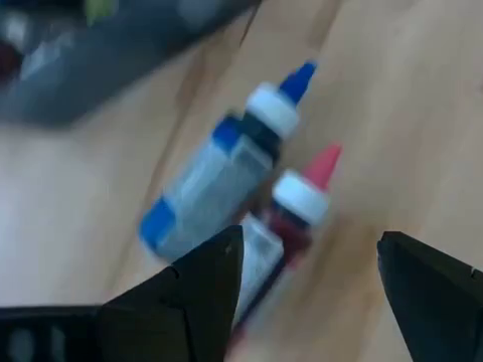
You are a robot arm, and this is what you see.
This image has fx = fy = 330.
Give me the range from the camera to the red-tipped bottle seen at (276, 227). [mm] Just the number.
148
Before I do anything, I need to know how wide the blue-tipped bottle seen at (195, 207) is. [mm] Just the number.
33
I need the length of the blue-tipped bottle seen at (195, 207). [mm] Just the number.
119
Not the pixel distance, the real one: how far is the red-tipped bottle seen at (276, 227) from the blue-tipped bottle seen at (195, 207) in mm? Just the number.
38
